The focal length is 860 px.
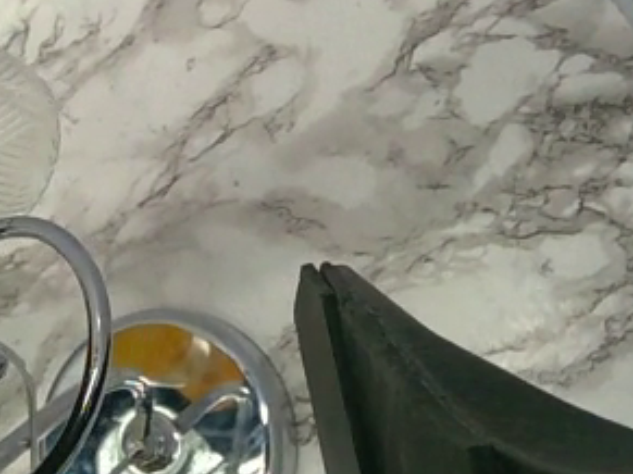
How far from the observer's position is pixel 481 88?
18.99 inches

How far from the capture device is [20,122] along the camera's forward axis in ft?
0.81

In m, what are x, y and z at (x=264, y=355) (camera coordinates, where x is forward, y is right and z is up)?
(0.475, -0.030, -0.064)

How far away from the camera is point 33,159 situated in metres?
0.26

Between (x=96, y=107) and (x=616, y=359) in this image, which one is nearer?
(x=616, y=359)

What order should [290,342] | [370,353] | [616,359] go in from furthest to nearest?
[290,342] → [616,359] → [370,353]

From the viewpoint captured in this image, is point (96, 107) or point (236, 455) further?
point (96, 107)

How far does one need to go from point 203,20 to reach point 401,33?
0.12 metres

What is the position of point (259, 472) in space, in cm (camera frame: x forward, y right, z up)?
(45.0, -3.1, -12.1)

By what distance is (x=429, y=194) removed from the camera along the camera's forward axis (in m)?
0.48

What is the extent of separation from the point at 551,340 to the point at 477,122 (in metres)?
0.12

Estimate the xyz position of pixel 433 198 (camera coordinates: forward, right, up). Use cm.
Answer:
(47.6, 6.2, 2.1)

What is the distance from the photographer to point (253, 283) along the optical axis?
0.49m

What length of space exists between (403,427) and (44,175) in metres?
0.20

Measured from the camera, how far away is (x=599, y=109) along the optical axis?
18.40 inches

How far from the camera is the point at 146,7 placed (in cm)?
53.8

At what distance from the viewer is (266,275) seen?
0.49m

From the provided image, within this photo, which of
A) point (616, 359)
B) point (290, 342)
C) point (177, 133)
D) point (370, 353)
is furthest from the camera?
point (177, 133)

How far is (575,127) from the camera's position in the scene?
46.8 cm

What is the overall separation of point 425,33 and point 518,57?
53mm

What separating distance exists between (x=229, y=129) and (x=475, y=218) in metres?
0.15

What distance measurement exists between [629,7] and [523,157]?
0.10 meters

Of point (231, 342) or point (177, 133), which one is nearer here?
point (231, 342)
